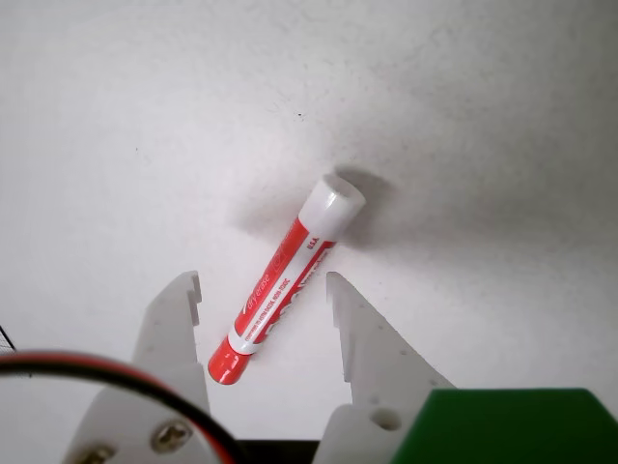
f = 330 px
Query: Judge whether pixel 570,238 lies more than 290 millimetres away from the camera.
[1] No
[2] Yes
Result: 1
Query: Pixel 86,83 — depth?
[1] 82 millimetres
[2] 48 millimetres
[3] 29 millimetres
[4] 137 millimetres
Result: 4
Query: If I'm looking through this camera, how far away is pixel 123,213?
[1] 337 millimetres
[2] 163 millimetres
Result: 2
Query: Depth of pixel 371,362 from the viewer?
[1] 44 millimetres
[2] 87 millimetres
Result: 2
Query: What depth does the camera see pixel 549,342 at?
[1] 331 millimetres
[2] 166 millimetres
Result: 2
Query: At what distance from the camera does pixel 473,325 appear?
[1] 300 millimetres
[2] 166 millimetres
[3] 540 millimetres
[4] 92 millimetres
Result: 2
